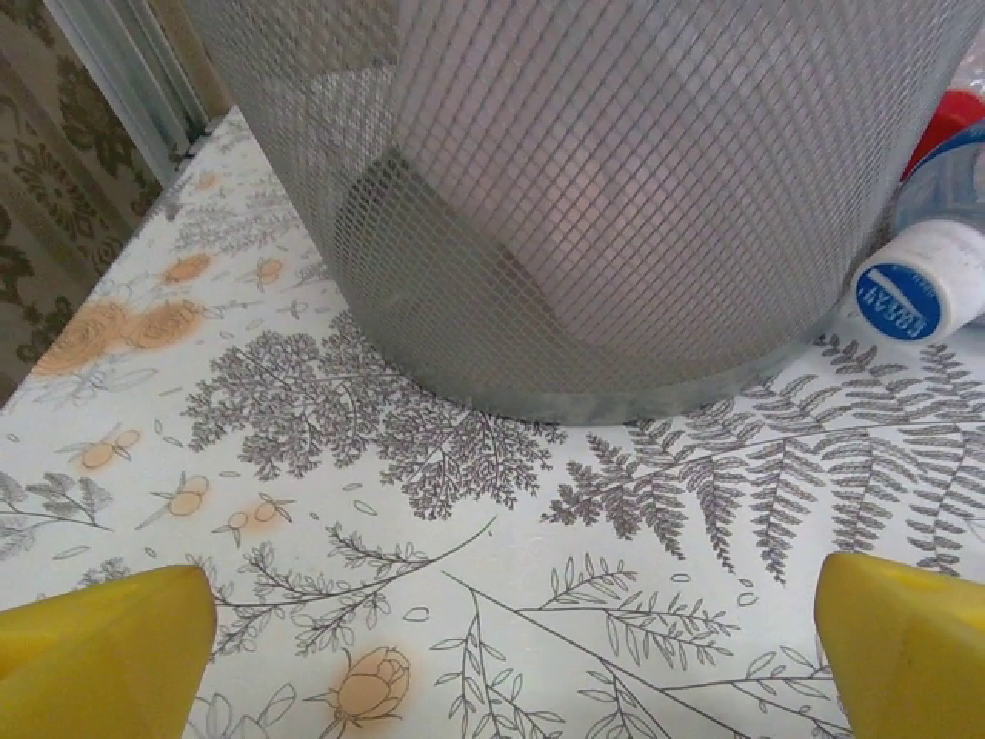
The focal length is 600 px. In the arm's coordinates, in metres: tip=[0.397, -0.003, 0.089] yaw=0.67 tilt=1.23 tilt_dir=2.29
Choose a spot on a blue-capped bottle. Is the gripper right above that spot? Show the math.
Blue-capped bottle: at (908, 294)
Going straight down, the gripper lands at: (548, 712)
Offset right in the picture: about 0.109 m
Offset up in the picture: about 0.088 m
Picture right, in the arm's axes = (cos(yaw), sin(yaw)) = (cos(0.67), sin(0.67)) = (0.784, 0.621)
Picture up, in the arm's axes = (-sin(yaw), cos(yaw)) = (-0.621, 0.784)
Move = offset right * picture right + offset up * picture up = 0.109 * (0.784, 0.621) + 0.088 * (-0.621, 0.784) = (0.031, 0.137) m
New position = tip + move = (0.397, -0.003) + (0.031, 0.137) = (0.428, 0.134) m
Distance to move = sqrt(0.031^2 + 0.137^2) = 0.140 m
Lined up (within 0.02 m)? 0.140 >= 0.02, so no
